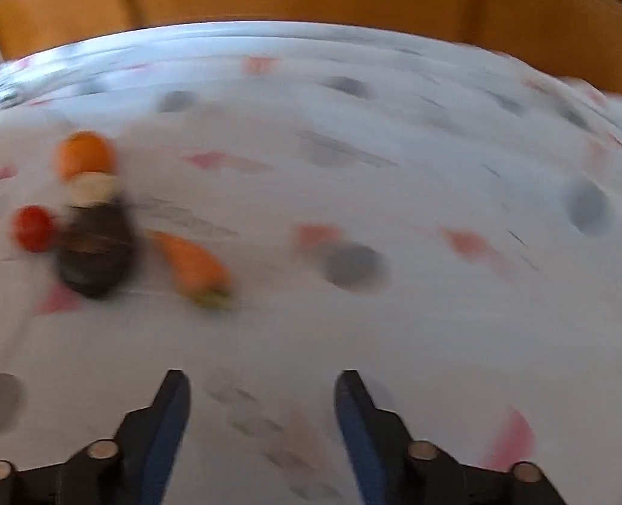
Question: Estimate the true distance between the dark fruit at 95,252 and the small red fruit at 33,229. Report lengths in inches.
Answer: about 2.3 inches

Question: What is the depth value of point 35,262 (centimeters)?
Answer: about 16.8 centimeters

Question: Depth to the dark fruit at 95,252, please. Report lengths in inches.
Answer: about 5.9 inches

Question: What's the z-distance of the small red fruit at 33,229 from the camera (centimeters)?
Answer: about 16.4 centimeters

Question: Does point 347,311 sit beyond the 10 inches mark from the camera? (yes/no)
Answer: no

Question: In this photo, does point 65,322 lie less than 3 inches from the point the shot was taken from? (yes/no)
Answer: no

